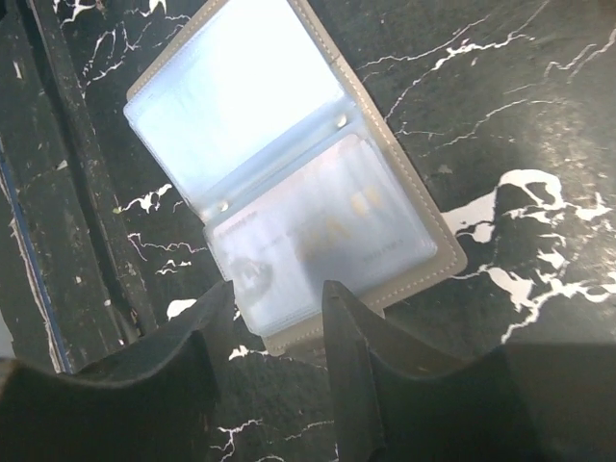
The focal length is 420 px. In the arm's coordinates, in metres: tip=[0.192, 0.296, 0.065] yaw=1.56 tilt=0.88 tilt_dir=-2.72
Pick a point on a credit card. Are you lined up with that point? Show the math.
Credit card: at (326, 231)
Going straight down, the gripper lands at: (316, 271)
Gap right in the picture ≈ 0.004 m
Gap up in the picture ≈ 0.018 m
Picture right, in the arm's axes = (cos(yaw), sin(yaw)) = (cos(1.56), sin(1.56)) = (0.011, 1.000)
Picture up, in the arm's axes = (-sin(yaw), cos(yaw)) = (-1.000, 0.011)
Move = gap right * picture right + gap up * picture up = 0.004 * (0.011, 1.000) + 0.018 * (-1.000, 0.011) = (-0.018, 0.004) m
Goal = tip + move = (0.192, 0.296) + (-0.018, 0.004) = (0.174, 0.300) m
Distance to move = sqrt((-0.018)^2 + 0.004^2) = 0.018 m
Lined up (within 0.02 m)? 0.018 < 0.02, so yes
